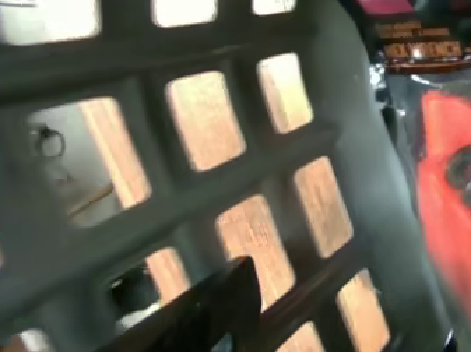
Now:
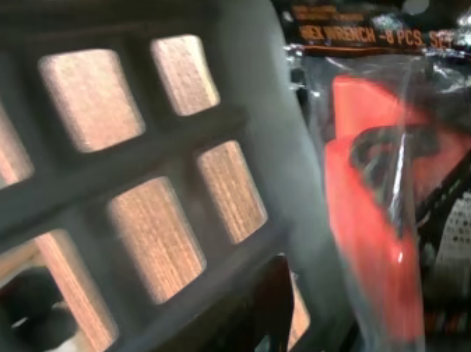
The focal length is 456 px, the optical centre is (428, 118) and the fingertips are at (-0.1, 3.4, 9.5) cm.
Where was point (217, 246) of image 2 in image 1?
[305, 262]
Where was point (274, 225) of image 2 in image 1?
[359, 242]
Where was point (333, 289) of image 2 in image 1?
[421, 307]
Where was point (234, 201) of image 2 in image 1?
[323, 218]
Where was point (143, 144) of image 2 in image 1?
[244, 163]
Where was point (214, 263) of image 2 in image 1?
[302, 278]
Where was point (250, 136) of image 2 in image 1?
[340, 153]
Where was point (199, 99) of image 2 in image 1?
[295, 117]
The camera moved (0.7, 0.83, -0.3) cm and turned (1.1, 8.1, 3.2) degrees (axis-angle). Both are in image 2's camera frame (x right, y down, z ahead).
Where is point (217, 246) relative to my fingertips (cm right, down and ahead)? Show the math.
Match in image 1: (305, 262)
Lens distortion: small
With the camera's turn undone = (305, 262) rotated by (-1.1, -8.1, -3.2) degrees = (241, 288)
Parallax in y = 288 - 246 = 42 px
Pixels from centre = 288 - 118 = 170 px
Depth = (focal length * move down - pixels from centre * move ahead) / parallax = (456 * 0.83 - 170 * (-0.3)) / 42 = (378.48 - (-51)) / 42 = 429.48 / 42 = 10.2 cm
Right of the camera = (x - centre x) * depth / focal length = (217 - 428) * 10.2 / 456 = -4.7 cm
Down from the camera = (y - centre y) * depth / focal length = (246 - 118) * 10.2 / 456 = 2.9 cm
From the fingertips = (right, down, depth) - fingertips = (-4.7, 2.9, 10.2) - (-0.1, 3.4, 9.5) = (-4.6, -0.5, 0.7) cm
Would the fingertips close on that exact spot? maybe
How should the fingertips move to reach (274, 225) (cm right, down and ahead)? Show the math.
Match in image 1: (359, 242)
Lens distortion: small
With the camera's turn undone = (359, 242) rotated by (-1.1, -8.1, -3.2) degrees = (298, 261)
Parallax in y = 261 - 225 = 36 px
Pixels from centre = 261 - 118 = 143 px
Depth = (focal length * move down - pixels from centre * move ahead) / parallax = (456 * 0.83 - 143 * (-0.3)) / 36 = (378.48 - (-42.9)) / 36 = 421.38 / 36 = 11.7 cm
Right of the camera = (x - centre x) * depth / focal length = (274 - 428) * 11.7 / 456 = -4.0 cm
Down from the camera = (y - centre y) * depth / focal length = (225 - 118) * 11.7 / 456 = 2.7 cm
From the fingertips = (right, down, depth) - fingertips = (-4.0, 2.7, 11.7) - (-0.1, 3.4, 9.5) = (-3.9, -0.7, 2.2) cm
Would the fingertips close on that exact spot? no
